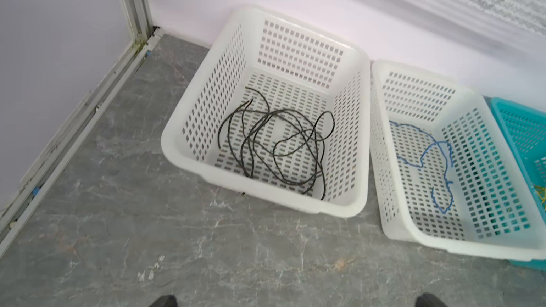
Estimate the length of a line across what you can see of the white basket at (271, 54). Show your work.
Real size ~ 26.7 cm
Edge pixels: (191, 81), (369, 137)
Size in the image = sqrt((369 - 191)**2 + (137 - 81)**2) = 187 px
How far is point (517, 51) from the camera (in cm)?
47.8
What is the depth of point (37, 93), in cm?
34.5
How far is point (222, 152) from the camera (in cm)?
40.7
